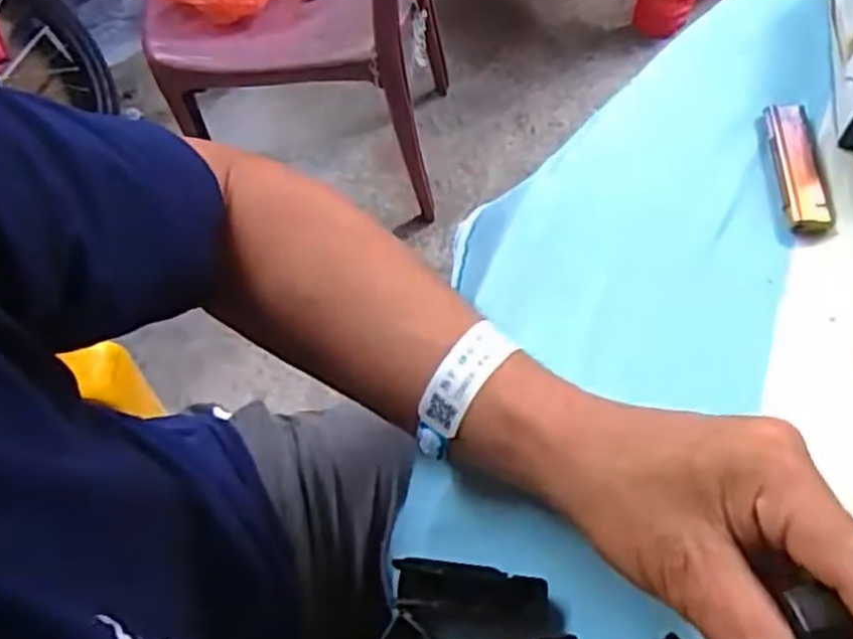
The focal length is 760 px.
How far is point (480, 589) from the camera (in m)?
0.327
